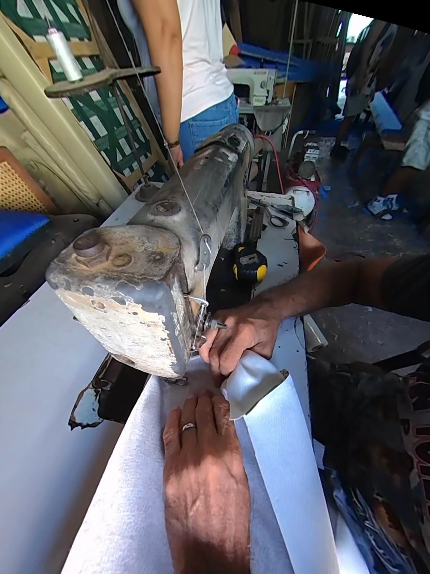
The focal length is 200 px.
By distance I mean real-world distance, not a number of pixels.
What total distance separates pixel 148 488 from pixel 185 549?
0.07 m

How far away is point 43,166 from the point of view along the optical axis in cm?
116.2

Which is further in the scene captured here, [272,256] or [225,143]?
[272,256]

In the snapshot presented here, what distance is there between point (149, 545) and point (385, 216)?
2.63 metres

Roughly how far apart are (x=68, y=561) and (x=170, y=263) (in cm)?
26.3

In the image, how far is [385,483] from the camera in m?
0.28

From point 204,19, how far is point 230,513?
3.601ft

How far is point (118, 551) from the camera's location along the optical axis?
0.631ft

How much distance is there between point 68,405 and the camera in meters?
0.28

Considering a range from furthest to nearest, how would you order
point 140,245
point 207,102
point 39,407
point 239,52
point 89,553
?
point 239,52 > point 207,102 > point 39,407 > point 89,553 > point 140,245

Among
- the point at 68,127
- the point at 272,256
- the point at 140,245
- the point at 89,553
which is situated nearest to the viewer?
the point at 140,245

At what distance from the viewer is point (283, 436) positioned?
0.22 metres

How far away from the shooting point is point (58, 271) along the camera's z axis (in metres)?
0.11

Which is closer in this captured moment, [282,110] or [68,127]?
[68,127]

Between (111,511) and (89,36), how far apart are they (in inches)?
71.76

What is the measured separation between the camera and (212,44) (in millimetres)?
668

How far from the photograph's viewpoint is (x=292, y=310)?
0.32 m

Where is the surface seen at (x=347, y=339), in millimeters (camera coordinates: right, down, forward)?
(755, 297, 1145)

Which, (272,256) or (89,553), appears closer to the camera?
(89,553)

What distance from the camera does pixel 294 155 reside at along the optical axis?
192.3 cm

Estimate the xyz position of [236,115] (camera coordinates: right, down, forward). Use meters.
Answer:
(0.089, -0.706, 0.827)

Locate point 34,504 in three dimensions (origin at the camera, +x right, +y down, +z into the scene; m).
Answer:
(-0.199, 0.239, 0.221)

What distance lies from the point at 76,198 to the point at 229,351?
1.56m
